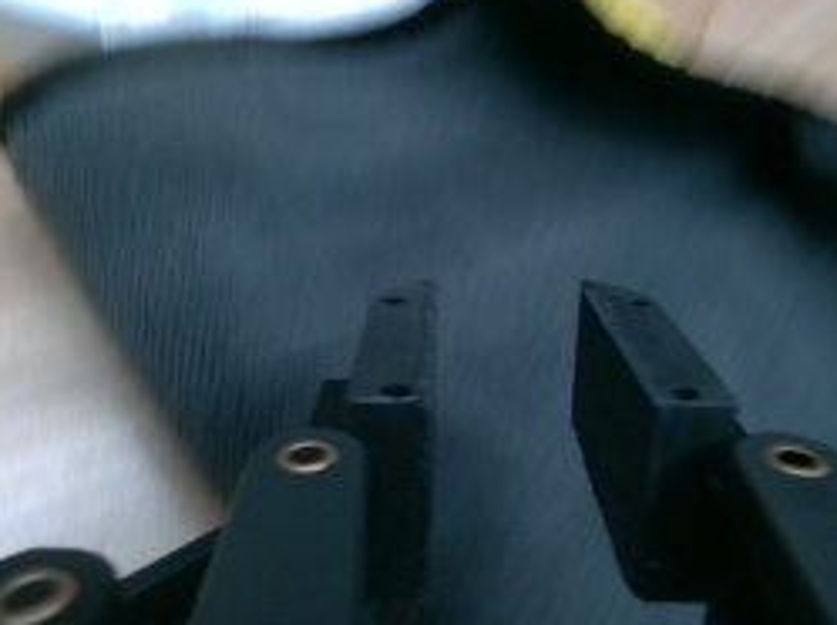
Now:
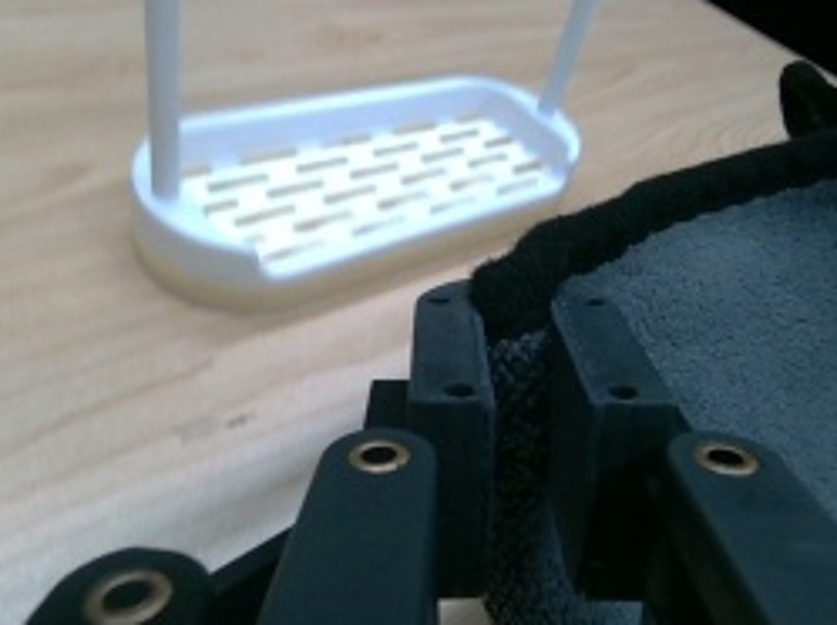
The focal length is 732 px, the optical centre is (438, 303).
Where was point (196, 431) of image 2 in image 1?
[11, 268]
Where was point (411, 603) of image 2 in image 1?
on the gripper
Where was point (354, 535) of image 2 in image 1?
on the gripper
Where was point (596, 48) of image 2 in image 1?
out of view
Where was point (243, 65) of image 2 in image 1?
out of view
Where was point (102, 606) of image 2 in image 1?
on the gripper
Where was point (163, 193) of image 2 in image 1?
out of view
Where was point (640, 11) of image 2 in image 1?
out of view
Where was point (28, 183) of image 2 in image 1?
out of view
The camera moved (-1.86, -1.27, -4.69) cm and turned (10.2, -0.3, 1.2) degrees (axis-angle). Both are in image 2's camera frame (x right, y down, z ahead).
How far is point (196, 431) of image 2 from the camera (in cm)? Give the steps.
In image 1: (11, 268)
Lens distortion: small
Corrected for the turn = (11, 268) rotated by (-10.2, 0.3, -1.2) degrees = (13, 408)
Disparity in x = 13 − 196 = -183 px
Pixels from centre = 13 − 438 = -425 px
Depth = (focal length × move right − pixels from centre × move ahead) / disparity = (732 × (-1.86) − (-425) × (-4.69)) / (-183) = (-1361.52 − 1993.25) / (-183) = -3354.77 / (-183) = 18.3 cm
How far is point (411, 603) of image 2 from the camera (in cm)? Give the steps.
In image 1: it moves with the camera, so can't triangulate
Depth ≈ 5.2 cm
